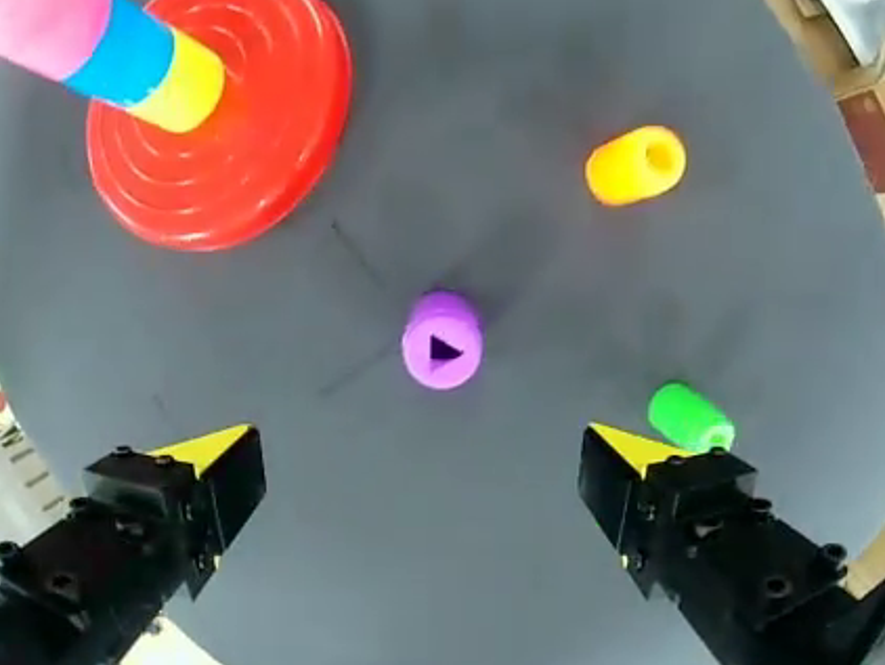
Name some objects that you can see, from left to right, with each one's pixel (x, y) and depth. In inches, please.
1. yellow cylinder: [191, 89], 6.7 in
2. purple cylinder: [441, 342], 6.9 in
3. yellow cylinder: [644, 162], 6.4 in
4. green cylinder: [684, 418], 7.5 in

